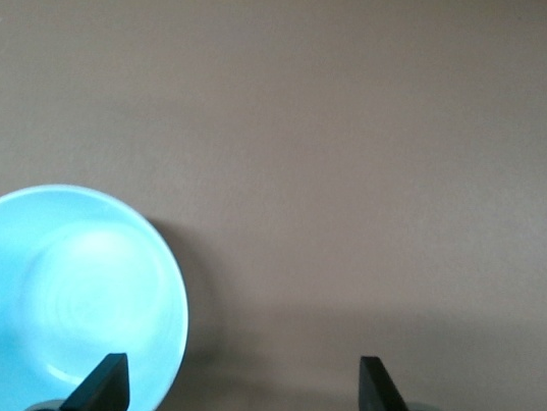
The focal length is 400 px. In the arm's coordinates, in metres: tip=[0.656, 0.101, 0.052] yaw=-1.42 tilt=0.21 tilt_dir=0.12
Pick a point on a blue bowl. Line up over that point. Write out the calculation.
Blue bowl: pixel (61, 278)
Where the gripper would land: (252, 339)
Offset right in the image ≈ -0.103 m
Offset up in the image ≈ 0.034 m
Image right, in the arm's axes = (cos(yaw), sin(yaw)) = (cos(-1.42), sin(-1.42)) = (0.150, -0.989)
Image up, in the arm's axes = (-sin(yaw), cos(yaw)) = (0.989, 0.150)
Move = offset right * image right + offset up * image up = -0.103 * (0.150, -0.989) + 0.034 * (0.989, 0.150) = (0.018, 0.107) m
Goal = tip + move = (0.656, 0.101) + (0.018, 0.107) = (0.674, 0.208) m
Distance to move = sqrt(0.018^2 + 0.107^2) = 0.109 m
Lined up already (within 0.02 m)? 0.109 >= 0.02, so no
